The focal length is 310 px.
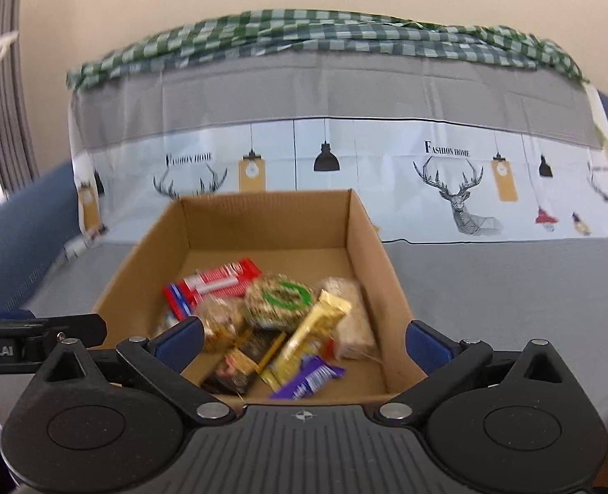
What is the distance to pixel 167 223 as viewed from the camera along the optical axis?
0.420 metres

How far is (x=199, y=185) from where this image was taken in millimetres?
679

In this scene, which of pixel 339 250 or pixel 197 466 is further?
pixel 339 250

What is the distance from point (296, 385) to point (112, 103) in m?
0.775

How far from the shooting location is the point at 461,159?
2.144 ft

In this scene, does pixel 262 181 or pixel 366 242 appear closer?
pixel 366 242

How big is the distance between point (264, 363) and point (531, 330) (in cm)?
37.4

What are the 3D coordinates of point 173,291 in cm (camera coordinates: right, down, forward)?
(-17.3, 5.9, 38.3)

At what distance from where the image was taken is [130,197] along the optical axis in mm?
680

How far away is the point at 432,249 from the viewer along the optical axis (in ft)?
1.788

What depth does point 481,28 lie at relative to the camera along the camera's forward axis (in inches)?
24.43

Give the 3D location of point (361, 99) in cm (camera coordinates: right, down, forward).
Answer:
(13.1, -33.9, 64.9)

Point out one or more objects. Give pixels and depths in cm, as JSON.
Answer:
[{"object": "red packet", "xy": [212, 284], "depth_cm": 39.8}, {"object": "round green-labelled snack", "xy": [281, 301], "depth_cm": 33.8}, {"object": "yellow packet", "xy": [312, 330], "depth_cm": 28.4}, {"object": "deer-print cover", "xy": [452, 186], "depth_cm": 64.8}, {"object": "green check cloth", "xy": [329, 37], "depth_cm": 60.1}, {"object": "open cardboard box", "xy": [266, 218], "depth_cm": 48.3}]

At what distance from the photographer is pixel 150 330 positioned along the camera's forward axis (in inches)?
13.22

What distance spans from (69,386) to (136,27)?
1.039m

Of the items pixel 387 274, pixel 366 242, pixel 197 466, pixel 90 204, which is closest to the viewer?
pixel 197 466

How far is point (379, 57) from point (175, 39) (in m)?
0.498

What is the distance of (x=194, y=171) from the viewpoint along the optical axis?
2.220 feet
